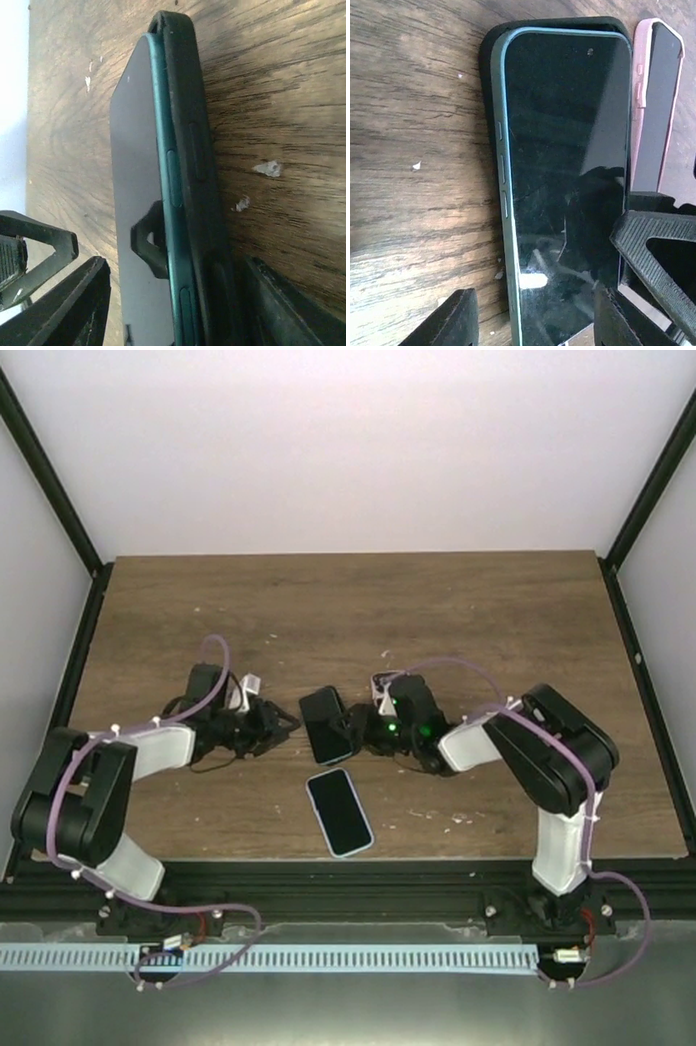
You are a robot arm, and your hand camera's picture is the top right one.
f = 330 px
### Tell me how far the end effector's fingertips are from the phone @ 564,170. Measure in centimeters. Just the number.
6.5

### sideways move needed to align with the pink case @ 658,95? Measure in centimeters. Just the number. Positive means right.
9.2

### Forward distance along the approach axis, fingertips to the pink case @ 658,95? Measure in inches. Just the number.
7.1

